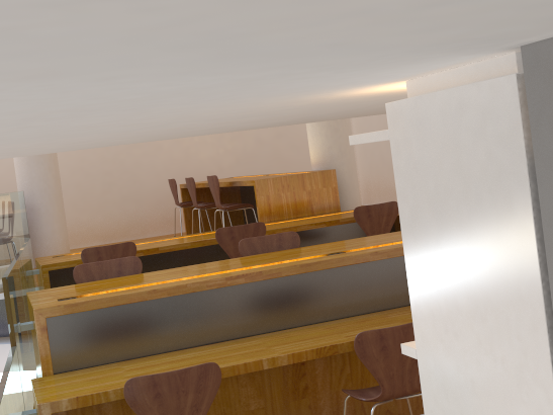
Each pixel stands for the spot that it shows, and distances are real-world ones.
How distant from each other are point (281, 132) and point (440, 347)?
10466mm

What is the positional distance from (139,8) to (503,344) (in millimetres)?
771

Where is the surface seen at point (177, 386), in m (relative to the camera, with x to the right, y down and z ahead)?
(-0.39, 0.70, 3.53)

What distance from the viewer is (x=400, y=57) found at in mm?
922

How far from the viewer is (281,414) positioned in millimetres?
4471

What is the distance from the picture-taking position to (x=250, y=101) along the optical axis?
132cm

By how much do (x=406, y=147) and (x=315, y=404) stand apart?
3427 mm

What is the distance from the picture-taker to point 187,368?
3.54 metres

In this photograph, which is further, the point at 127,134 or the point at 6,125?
the point at 127,134

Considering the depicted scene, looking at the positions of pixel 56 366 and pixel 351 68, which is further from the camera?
pixel 56 366

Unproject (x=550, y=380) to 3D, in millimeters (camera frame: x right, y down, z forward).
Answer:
(309, 194, 1015)

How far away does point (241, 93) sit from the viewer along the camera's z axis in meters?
1.14

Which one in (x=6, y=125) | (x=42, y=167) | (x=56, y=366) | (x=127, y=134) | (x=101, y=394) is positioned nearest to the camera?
(x=6, y=125)

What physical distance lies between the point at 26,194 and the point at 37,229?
1.18 ft

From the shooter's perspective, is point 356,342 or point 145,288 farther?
point 145,288

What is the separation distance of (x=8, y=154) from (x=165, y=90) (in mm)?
1213

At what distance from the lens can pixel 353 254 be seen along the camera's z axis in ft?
15.2

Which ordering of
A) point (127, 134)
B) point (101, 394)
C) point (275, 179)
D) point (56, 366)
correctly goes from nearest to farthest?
1. point (127, 134)
2. point (101, 394)
3. point (56, 366)
4. point (275, 179)

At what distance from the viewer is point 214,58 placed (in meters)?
0.73

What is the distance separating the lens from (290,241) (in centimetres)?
546

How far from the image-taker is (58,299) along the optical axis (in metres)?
4.40

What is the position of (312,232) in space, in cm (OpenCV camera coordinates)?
(32, 22, 787)

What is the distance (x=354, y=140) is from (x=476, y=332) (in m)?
0.41
